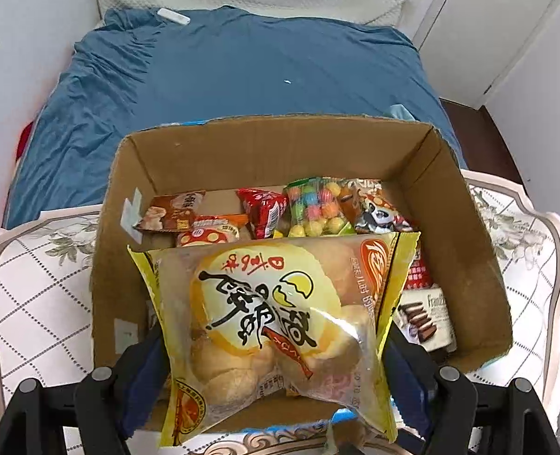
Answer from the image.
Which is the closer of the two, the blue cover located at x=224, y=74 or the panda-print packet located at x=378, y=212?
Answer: the panda-print packet
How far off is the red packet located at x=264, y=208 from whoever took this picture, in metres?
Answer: about 0.292 metres
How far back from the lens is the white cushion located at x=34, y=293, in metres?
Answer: about 0.214 metres
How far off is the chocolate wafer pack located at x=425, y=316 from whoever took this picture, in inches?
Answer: about 9.5 inches
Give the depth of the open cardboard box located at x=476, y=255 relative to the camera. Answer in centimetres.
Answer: about 23.8 centimetres
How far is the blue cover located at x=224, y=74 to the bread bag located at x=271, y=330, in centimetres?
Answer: about 97.0 centimetres
